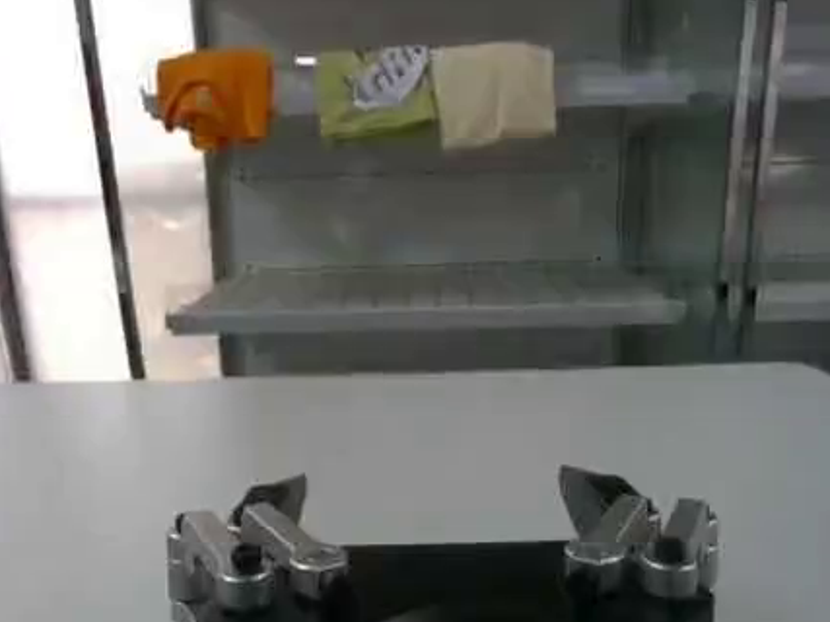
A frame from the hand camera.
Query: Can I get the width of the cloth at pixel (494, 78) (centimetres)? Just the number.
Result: 18.3
